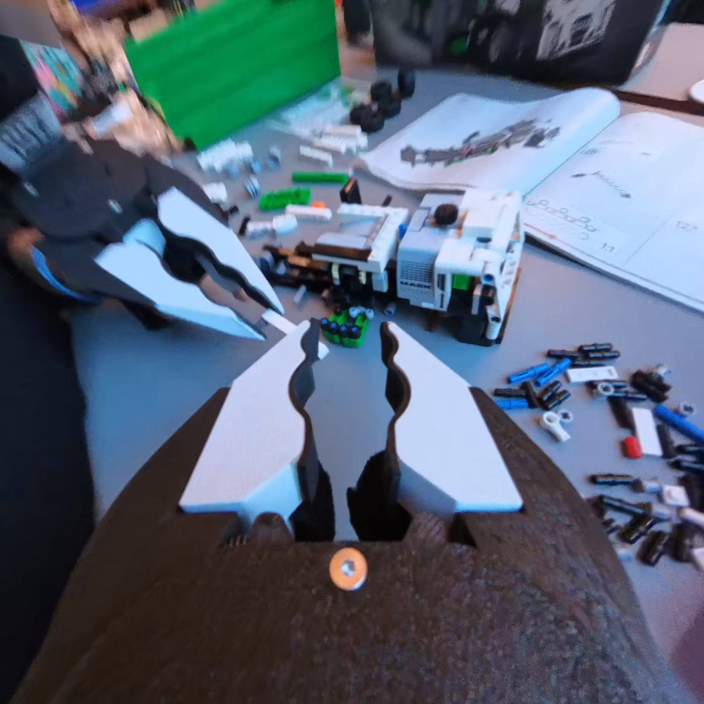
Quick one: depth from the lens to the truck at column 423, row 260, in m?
0.175
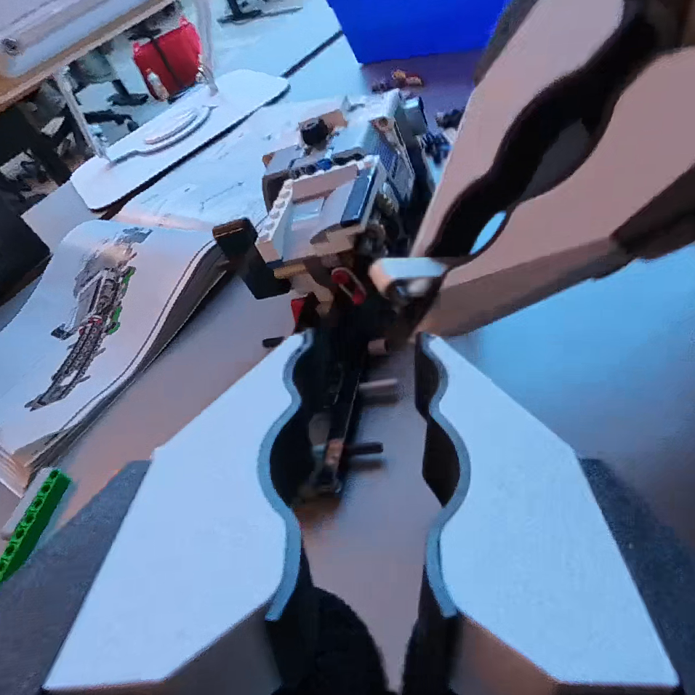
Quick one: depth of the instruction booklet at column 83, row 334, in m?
0.386
